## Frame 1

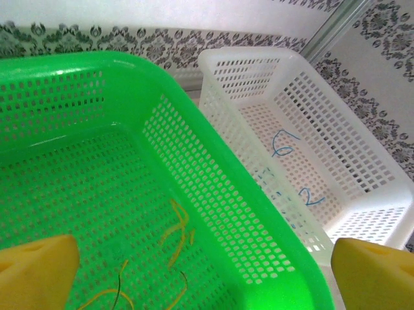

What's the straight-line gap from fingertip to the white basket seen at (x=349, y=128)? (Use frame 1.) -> 447 mm.
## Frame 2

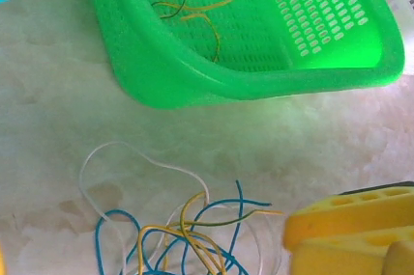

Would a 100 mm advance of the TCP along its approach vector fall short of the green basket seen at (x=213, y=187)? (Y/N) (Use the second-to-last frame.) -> Y.
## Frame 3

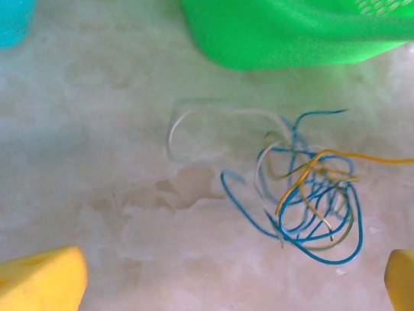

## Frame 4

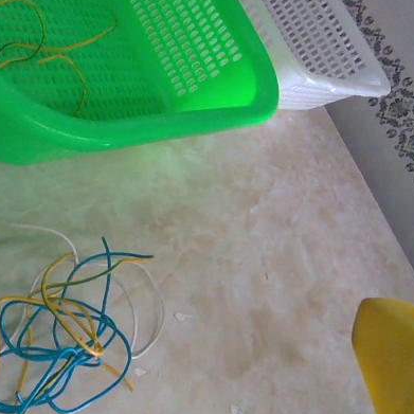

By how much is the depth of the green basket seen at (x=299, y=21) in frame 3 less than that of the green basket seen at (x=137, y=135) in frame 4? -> 73 mm.
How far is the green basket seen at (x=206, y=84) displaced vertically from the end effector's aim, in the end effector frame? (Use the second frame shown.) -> 7 mm up.
